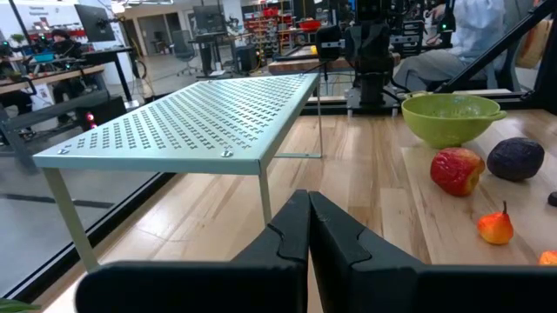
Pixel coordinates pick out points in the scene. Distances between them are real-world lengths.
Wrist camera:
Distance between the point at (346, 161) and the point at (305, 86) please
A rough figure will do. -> Looks like 177 mm.
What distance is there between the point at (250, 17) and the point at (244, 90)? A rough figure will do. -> Roughly 3648 mm.
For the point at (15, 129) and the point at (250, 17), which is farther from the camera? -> It's the point at (250, 17).
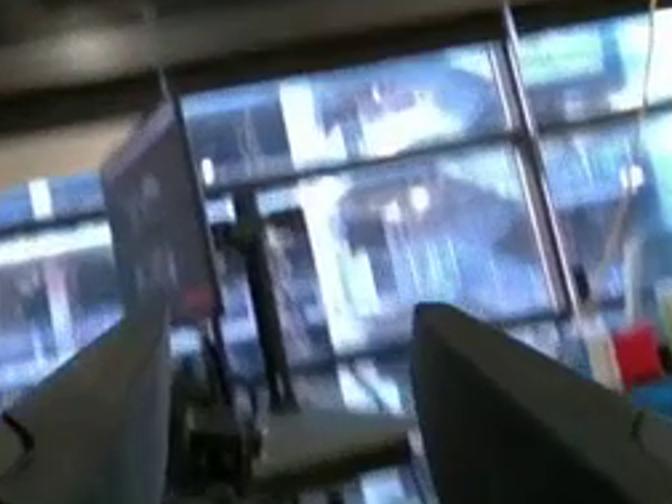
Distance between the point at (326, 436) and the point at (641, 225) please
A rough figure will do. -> Looks like 2910 mm.
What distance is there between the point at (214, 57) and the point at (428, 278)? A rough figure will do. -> Roughly 1329 mm.
